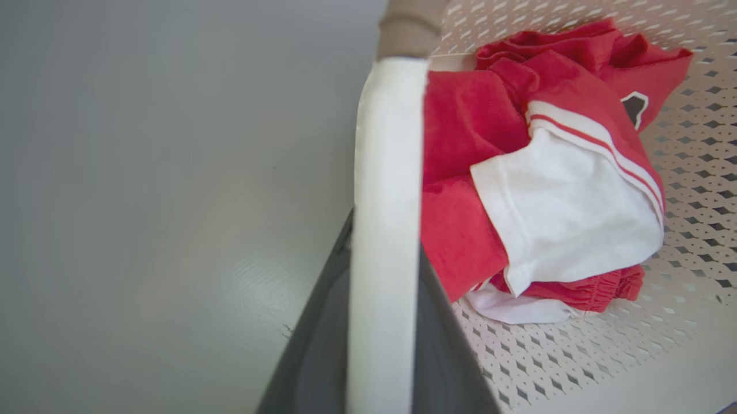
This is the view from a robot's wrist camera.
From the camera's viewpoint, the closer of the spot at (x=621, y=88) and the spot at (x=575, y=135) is the spot at (x=575, y=135).
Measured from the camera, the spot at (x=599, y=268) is 16.3 centimetres away.
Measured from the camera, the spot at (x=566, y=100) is 14.7 centimetres away.
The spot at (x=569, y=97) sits 14.7 centimetres from the camera.
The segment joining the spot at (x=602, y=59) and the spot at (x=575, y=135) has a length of 7.8 centimetres.
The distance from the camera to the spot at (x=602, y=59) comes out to 17.3 centimetres.
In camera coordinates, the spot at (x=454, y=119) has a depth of 15.6 centimetres.
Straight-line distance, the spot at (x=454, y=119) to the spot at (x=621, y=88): 12.1 centimetres.
